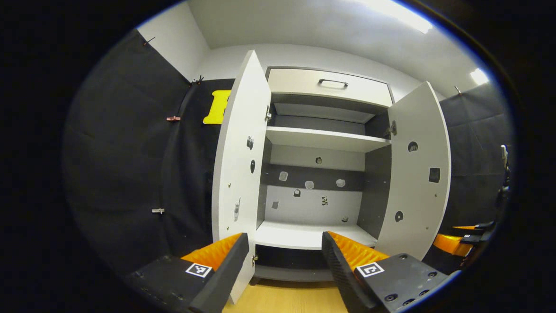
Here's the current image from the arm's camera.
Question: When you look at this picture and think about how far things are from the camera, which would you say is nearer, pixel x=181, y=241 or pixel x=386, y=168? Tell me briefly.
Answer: Between pixel x=181, y=241 and pixel x=386, y=168, the one more in the foreground is pixel x=386, y=168.

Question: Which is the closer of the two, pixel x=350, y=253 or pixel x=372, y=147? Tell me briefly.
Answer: Between pixel x=350, y=253 and pixel x=372, y=147, the one that comes first in depth is pixel x=350, y=253.

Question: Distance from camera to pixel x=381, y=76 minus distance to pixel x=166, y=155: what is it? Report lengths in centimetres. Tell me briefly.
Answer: In this image, pixel x=381, y=76 is behind pixel x=166, y=155 by roughly 13 centimeters.

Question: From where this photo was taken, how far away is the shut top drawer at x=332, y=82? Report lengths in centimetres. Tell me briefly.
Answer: The estimated depth of the shut top drawer at x=332, y=82 from the camera is 47 centimeters.

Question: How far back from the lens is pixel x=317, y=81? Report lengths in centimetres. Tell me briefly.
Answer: Along the camera's viewing axis, pixel x=317, y=81 is 48 centimeters out.

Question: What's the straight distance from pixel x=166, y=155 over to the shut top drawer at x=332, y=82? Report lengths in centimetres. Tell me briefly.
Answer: From pixel x=166, y=155 to the shut top drawer at x=332, y=82 it is 96 centimeters.

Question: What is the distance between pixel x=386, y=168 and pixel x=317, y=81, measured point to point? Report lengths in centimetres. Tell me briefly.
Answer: Going straight from pixel x=386, y=168 to pixel x=317, y=81 covers 44 centimeters.

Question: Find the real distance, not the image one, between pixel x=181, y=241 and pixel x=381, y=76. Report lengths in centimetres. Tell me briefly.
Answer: Straight-line distance, pixel x=181, y=241 to pixel x=381, y=76: 203 centimeters.

